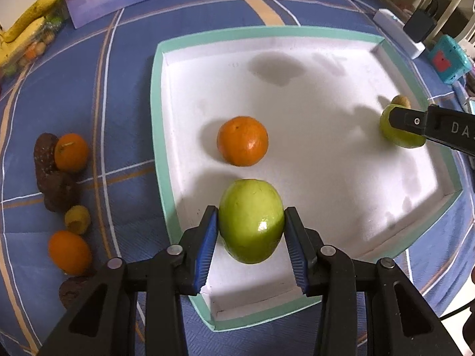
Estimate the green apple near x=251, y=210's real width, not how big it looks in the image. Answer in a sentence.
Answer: It measures about 0.034 metres.
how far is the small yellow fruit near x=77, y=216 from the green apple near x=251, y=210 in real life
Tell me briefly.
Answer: Approximately 0.133 metres.
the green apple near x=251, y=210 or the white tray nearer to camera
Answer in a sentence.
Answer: It looks like the green apple is nearer.
